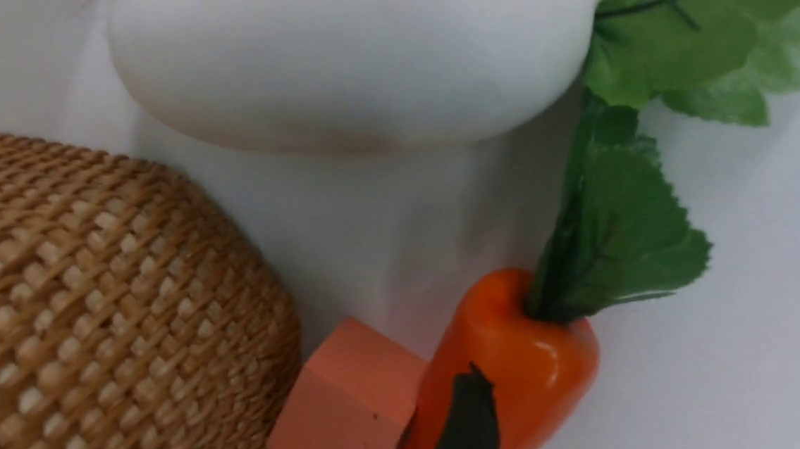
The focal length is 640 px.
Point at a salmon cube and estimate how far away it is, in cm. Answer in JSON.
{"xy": [344, 408], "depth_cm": 17.3}
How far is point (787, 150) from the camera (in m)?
0.16
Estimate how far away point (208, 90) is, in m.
0.15
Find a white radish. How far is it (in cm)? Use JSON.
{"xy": [348, 71], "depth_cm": 14.1}
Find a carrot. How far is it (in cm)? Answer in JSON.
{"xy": [516, 367], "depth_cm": 15.2}
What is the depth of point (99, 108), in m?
0.22
